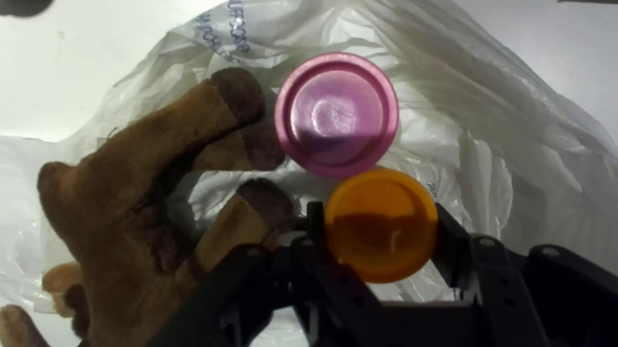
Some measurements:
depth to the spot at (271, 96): 17.8 centimeters
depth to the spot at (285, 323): 22.2 centimeters
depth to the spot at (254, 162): 18.4 centimeters
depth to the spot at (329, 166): 15.2 centimeters
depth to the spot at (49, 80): 20.6 centimeters
